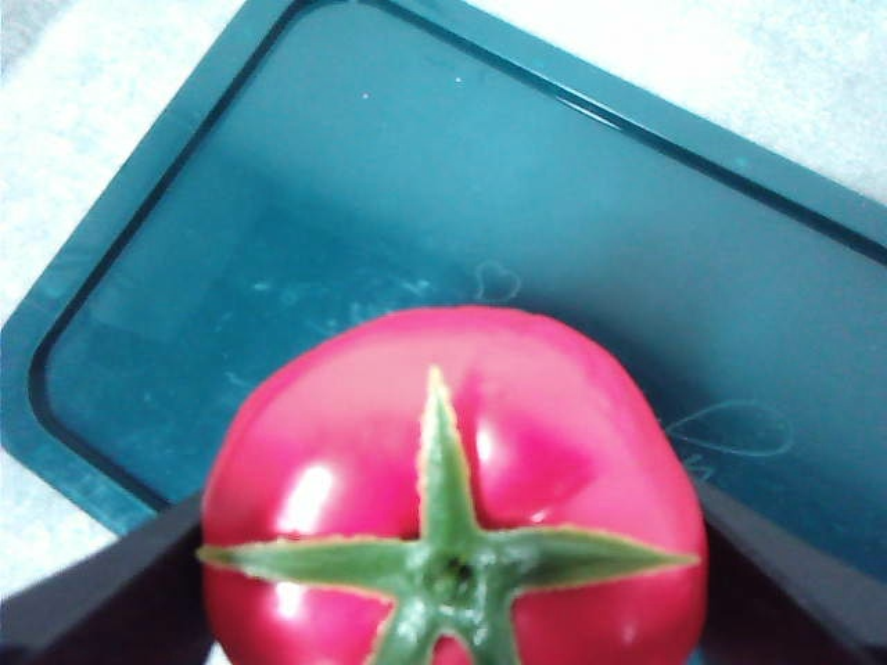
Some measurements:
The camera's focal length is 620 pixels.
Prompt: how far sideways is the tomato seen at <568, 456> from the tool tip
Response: 1.2 cm right

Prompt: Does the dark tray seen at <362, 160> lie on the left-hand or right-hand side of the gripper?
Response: left

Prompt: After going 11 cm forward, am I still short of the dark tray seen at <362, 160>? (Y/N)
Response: N

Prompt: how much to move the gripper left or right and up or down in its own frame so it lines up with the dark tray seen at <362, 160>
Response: 2.5 cm left, then 5.5 cm up

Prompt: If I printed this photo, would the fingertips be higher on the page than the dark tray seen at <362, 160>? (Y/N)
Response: N

